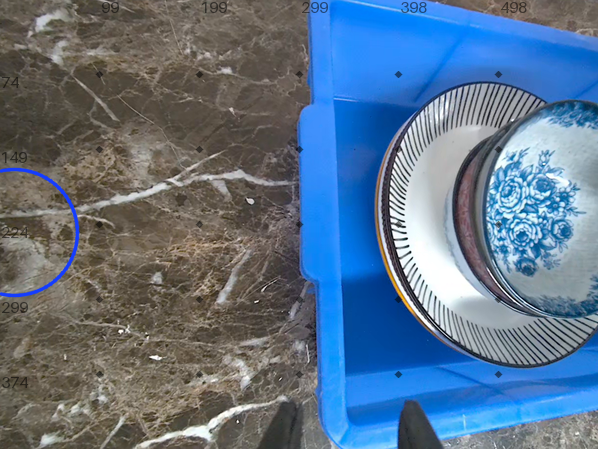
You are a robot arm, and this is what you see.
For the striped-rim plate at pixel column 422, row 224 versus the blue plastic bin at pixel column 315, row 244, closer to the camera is the blue plastic bin.
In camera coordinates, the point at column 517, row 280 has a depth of 20 cm.
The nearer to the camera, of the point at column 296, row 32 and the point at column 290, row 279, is the point at column 290, row 279.
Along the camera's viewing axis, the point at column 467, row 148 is 27 cm out.
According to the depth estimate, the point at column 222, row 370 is 24 cm from the camera.
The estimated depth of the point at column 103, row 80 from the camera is 28 cm.
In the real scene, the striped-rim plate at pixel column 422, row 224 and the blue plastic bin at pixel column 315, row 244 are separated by 11 cm, point to point.
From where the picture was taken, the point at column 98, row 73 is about 28 cm away.
